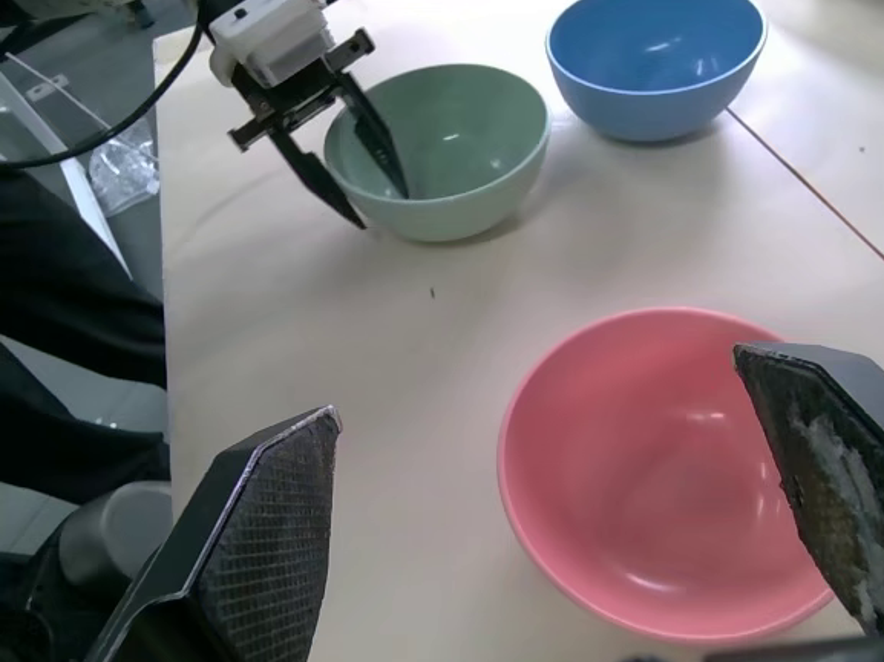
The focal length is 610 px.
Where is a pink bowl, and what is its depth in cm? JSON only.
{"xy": [638, 475], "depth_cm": 26.1}
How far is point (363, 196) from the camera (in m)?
0.34
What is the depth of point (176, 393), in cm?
34.5
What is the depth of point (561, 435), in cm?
25.1
